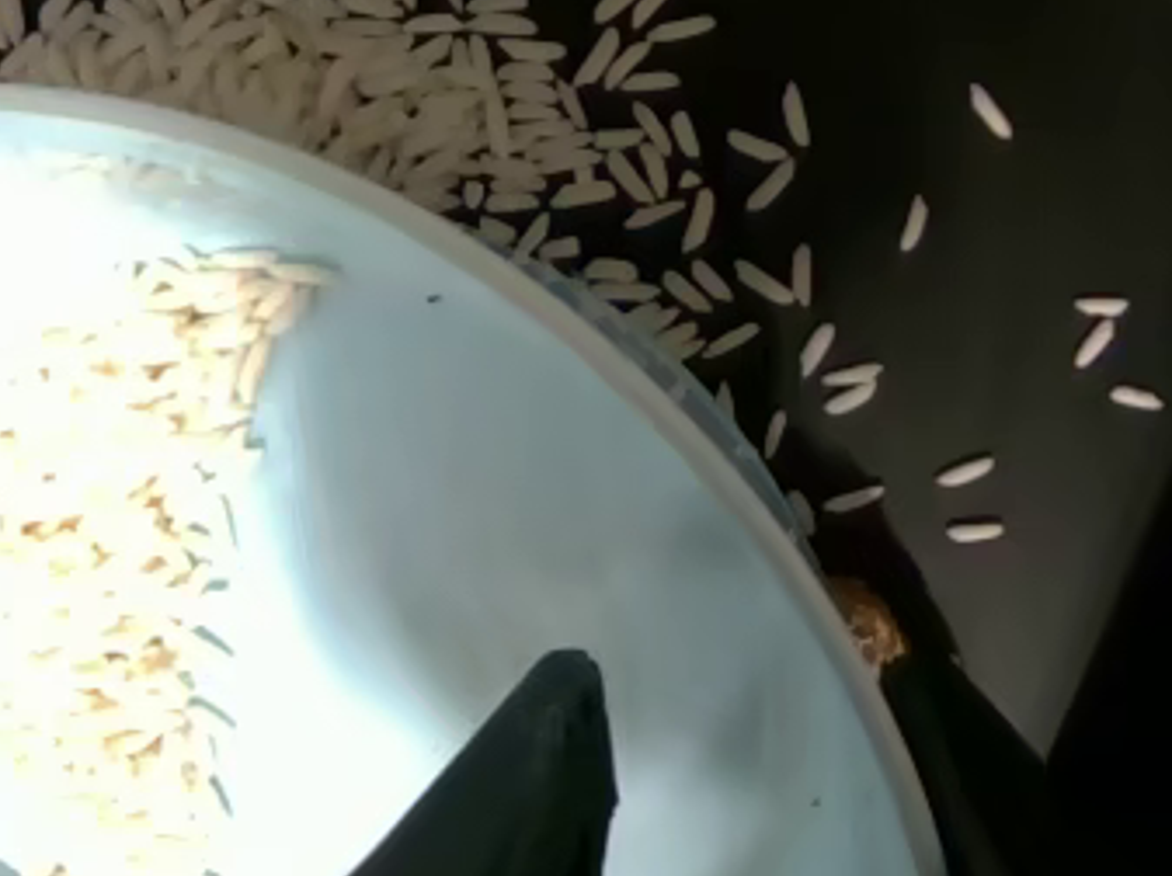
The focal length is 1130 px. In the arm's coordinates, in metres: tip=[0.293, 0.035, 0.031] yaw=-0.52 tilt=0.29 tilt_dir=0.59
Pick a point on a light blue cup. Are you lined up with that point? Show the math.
Light blue cup: at (516, 509)
Going straight down, the gripper lands at: (716, 628)
Gap right in the image: about -0.019 m
Gap up in the image: about 0.010 m
Image right, in the arm's axes = (cos(yaw), sin(yaw)) = (cos(-0.52), sin(-0.52)) = (0.868, -0.497)
Image up, in the arm's axes = (-sin(yaw), cos(yaw)) = (0.497, 0.868)
Move = gap right * image right + gap up * image up = -0.019 * (0.868, -0.497) + 0.010 * (0.497, 0.868) = (-0.012, 0.018) m
Target = tip + move = (0.293, 0.035) + (-0.012, 0.018) = (0.281, 0.053) m
Distance to move = sqrt((-0.012)^2 + 0.018^2) = 0.022 m
Lined up (within 0.02 m)? 0.022 >= 0.02, so no
